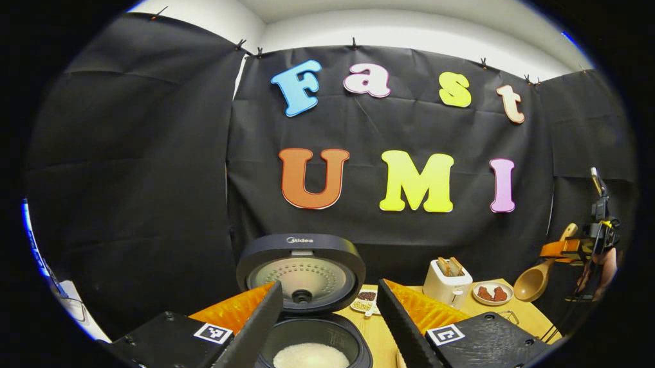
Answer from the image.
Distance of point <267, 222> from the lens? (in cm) 88.6 centimetres
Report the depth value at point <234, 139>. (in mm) 907 millimetres
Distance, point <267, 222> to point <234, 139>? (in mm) 484 millimetres
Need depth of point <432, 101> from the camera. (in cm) 79.3 centimetres
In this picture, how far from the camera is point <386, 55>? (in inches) 32.4 inches
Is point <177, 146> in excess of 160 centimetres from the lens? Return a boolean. false
